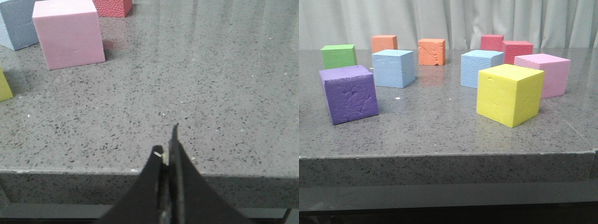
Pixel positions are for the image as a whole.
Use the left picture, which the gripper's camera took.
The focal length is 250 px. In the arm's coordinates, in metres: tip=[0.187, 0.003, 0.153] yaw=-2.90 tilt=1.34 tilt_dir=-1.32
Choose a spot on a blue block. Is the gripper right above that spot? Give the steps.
Blue block: at (18, 18)
Going straight down, the gripper lands at: (172, 222)
Gap right in the picture ≈ -0.183 m
Gap up in the picture ≈ 0.236 m
Picture right, in the arm's axes = (cos(yaw), sin(yaw)) = (cos(-2.90), sin(-2.90)) = (-0.971, -0.239)
Picture up, in the arm's axes = (-sin(yaw), cos(yaw)) = (0.239, -0.971)
Move = gap right × picture right + gap up × picture up = -0.183 × (-0.971, -0.239) + 0.236 × (0.239, -0.971) = (0.234, -0.185) m
Goal = tip + move = (0.187, 0.003) + (0.234, -0.185) = (0.421, -0.182) m
Distance to move = √(0.234² + (-0.185)²) = 0.298 m
Lined up (within 0.02 m)? 0.298 ≥ 0.02, so no
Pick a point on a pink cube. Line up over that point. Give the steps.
Pink cube: at (69, 31)
Going straight down, the gripper lands at: (172, 222)
Gap right in the picture ≈ -0.102 m
Gap up in the picture ≈ 0.180 m
Picture right, in the arm's axes = (cos(yaw), sin(yaw)) = (cos(-2.90), sin(-2.90)) = (-0.971, -0.239)
Picture up, in the arm's axes = (-sin(yaw), cos(yaw)) = (0.239, -0.971)
Move = gap right × picture right + gap up × picture up = -0.102 × (-0.971, -0.239) + 0.180 × (0.239, -0.971) = (0.142, -0.150) m
Goal = tip + move = (0.187, 0.003) + (0.142, -0.150) = (0.329, -0.147) m
Distance to move = √(0.142² + (-0.150)²) = 0.207 m
Lined up before moving (within 0.02 m)? 0.207 ≥ 0.02, so no
